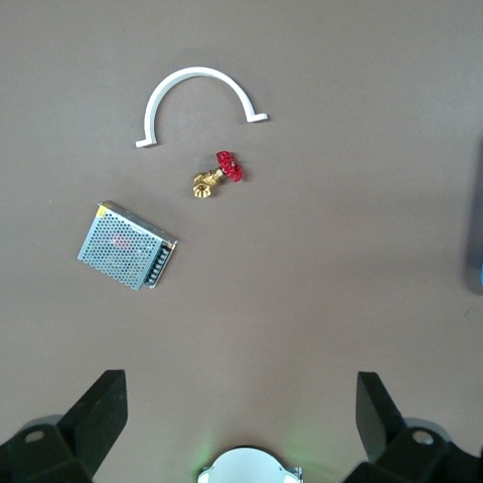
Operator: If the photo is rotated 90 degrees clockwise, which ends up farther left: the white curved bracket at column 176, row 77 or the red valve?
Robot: The red valve
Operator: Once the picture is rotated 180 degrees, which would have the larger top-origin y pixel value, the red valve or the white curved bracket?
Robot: The white curved bracket
